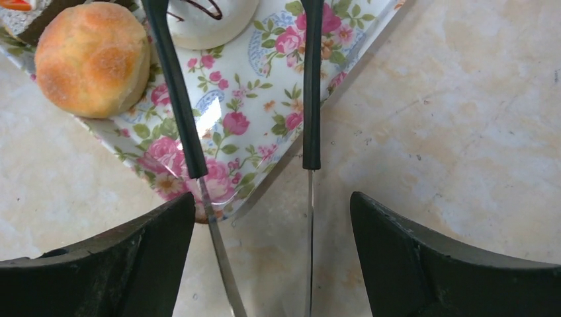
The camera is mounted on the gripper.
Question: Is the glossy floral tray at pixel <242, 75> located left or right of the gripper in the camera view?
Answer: left

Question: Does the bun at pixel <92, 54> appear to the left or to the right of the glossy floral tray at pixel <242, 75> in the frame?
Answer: left

